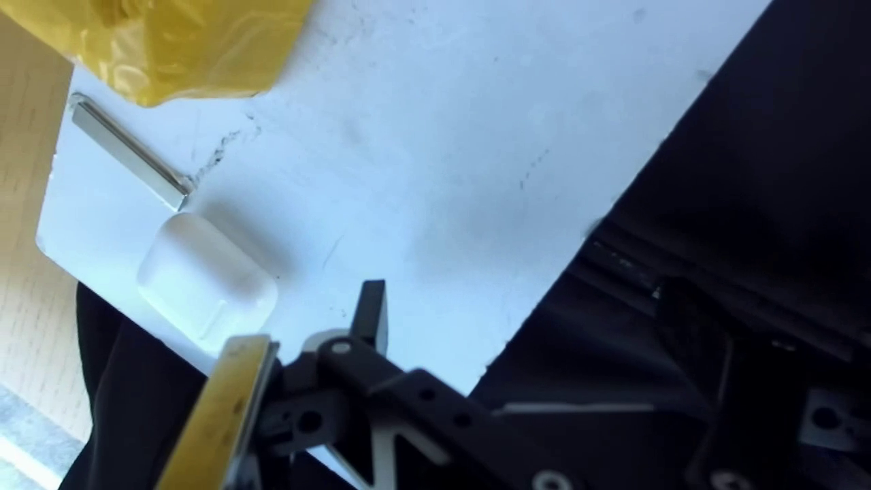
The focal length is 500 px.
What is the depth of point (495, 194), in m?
0.17
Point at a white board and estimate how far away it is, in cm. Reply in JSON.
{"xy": [422, 171], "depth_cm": 17.1}
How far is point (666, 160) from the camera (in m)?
0.15
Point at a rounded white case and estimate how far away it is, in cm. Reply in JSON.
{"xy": [204, 280], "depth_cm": 18.5}
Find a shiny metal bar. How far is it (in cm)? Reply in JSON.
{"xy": [128, 153], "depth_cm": 19.9}
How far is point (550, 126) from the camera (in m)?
0.16
